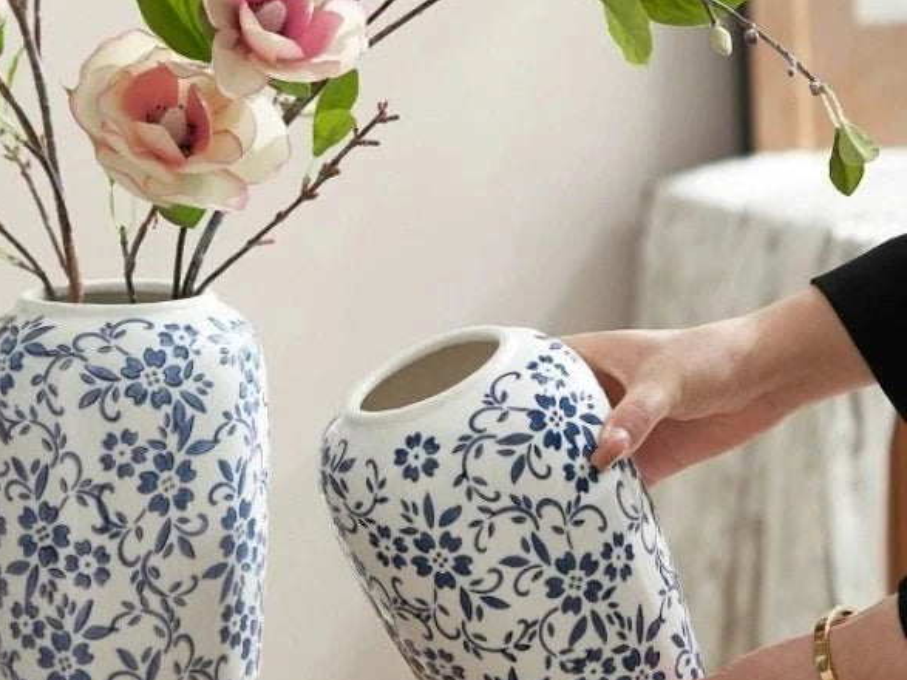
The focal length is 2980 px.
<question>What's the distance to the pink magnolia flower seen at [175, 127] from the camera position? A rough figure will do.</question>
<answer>Close to 148 cm.</answer>
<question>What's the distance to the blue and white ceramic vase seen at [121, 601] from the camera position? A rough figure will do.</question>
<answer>Close to 154 cm.</answer>
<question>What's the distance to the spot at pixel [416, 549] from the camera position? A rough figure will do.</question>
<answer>Close to 150 cm.</answer>
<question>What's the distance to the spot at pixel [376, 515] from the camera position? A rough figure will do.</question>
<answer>Close to 150 cm.</answer>
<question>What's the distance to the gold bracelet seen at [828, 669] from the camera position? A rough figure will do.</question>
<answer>Close to 156 cm.</answer>
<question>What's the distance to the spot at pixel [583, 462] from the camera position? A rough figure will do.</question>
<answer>Close to 152 cm.</answer>
